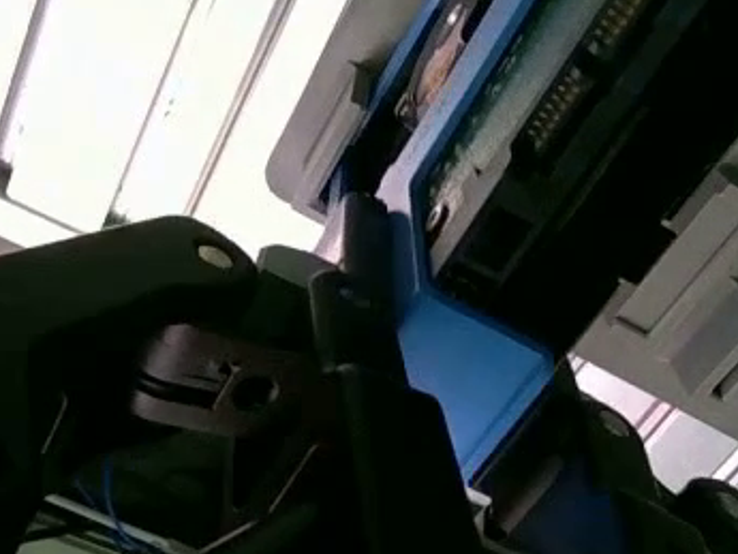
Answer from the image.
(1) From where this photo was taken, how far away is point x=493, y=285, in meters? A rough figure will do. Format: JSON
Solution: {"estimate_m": 0.12}
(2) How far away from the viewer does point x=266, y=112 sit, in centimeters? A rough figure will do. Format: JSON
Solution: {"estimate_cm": 26}
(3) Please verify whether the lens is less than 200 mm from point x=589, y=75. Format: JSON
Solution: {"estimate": true}
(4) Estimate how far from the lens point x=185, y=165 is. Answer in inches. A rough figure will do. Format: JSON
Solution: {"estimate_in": 11}
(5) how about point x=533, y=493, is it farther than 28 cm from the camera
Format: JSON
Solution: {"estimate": false}
